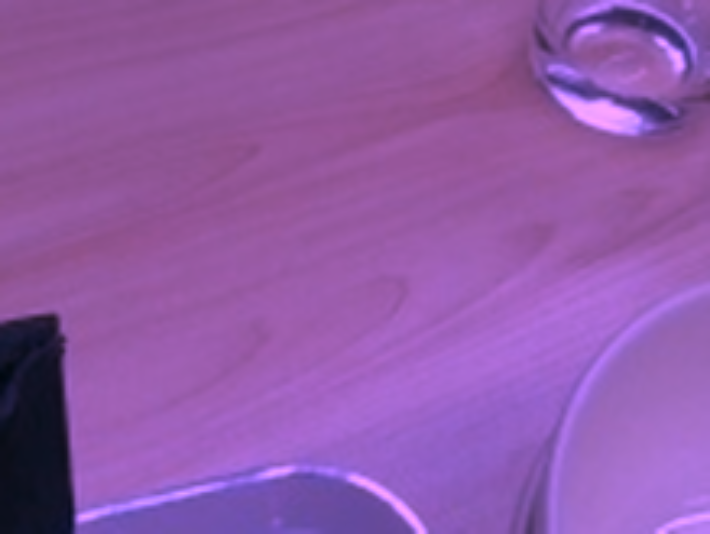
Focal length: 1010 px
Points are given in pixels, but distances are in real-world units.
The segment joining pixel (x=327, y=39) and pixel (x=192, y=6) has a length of five centimetres.
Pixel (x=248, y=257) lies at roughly twenty-nine centimetres from the camera.
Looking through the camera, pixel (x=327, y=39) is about thirty-four centimetres away.
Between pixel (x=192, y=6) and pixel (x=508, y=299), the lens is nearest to pixel (x=508, y=299).
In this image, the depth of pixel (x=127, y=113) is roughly thirty-one centimetres.
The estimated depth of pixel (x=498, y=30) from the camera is thirty-five centimetres.
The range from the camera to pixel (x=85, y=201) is twenty-nine centimetres.
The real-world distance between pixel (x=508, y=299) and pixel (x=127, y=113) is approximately thirteen centimetres.
